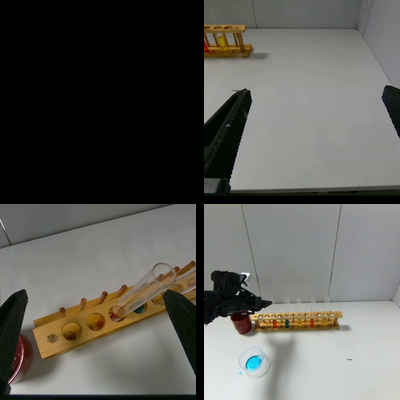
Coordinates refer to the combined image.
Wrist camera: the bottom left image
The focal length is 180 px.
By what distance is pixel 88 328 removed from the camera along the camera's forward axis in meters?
0.202

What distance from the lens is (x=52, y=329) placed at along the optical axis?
19.4 cm

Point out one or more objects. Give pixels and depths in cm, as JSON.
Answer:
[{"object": "rack", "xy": [78, 337], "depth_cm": 19.9}]

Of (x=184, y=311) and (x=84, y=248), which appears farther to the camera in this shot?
(x=84, y=248)

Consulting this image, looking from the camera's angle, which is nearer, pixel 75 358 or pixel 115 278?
pixel 75 358

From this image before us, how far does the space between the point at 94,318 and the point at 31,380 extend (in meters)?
0.138

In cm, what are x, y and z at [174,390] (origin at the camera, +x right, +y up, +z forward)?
(11.8, -13.8, 28.3)

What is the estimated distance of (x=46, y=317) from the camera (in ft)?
0.880

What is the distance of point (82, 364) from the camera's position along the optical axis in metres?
0.271

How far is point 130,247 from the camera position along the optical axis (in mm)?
354

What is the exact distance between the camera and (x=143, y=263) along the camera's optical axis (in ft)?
1.142

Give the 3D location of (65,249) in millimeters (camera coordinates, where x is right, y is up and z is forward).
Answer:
(-61, 100, 329)

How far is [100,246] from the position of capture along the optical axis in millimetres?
344

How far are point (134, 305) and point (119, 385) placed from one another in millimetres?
158

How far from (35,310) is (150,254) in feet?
0.803

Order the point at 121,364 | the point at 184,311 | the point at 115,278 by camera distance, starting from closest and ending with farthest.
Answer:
1. the point at 184,311
2. the point at 121,364
3. the point at 115,278

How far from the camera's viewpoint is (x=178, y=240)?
1.246ft

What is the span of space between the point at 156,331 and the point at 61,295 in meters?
0.173
